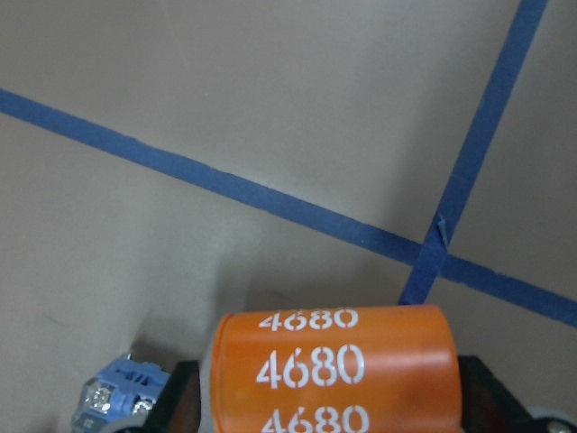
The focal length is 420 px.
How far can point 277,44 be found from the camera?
174mm

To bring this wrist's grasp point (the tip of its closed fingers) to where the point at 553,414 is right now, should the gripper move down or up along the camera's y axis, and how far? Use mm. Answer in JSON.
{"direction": "down", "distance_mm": 23}

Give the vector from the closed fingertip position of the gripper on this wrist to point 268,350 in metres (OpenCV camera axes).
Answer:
(-0.020, -0.015, -0.026)

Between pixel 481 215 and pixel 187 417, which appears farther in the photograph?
pixel 481 215

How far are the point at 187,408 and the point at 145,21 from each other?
15.5cm

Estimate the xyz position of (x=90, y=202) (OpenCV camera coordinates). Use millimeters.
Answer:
(-89, -7, 185)

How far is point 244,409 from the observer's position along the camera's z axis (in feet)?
0.423

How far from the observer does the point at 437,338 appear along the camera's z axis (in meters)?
0.134

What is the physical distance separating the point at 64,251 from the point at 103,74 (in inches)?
3.16

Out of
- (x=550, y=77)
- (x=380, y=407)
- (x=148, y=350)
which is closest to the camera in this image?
(x=380, y=407)

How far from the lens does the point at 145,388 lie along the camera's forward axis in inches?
6.36

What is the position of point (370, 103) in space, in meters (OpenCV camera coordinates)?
(0.032, -0.047, 0.172)

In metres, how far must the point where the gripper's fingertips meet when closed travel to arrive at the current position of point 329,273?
0.038

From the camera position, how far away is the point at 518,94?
0.545ft

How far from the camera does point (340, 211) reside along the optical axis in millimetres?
175

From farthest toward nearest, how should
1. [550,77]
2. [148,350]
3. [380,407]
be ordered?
[148,350] → [550,77] → [380,407]

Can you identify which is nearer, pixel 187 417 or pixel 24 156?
pixel 187 417

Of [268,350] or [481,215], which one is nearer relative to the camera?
[268,350]

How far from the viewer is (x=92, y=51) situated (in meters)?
0.182

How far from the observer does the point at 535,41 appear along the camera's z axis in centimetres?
16.4

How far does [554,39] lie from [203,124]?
0.477 ft

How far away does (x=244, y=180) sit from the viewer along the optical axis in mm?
178

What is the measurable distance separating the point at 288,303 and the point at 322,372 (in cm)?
5.2

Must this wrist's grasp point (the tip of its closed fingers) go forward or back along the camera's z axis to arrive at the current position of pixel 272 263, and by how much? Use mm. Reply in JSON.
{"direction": "forward", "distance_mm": 19}

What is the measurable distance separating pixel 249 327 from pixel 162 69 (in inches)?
4.54

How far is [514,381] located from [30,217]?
22.1 centimetres

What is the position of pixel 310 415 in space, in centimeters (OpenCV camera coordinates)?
(0.6, 6.0, 12.7)
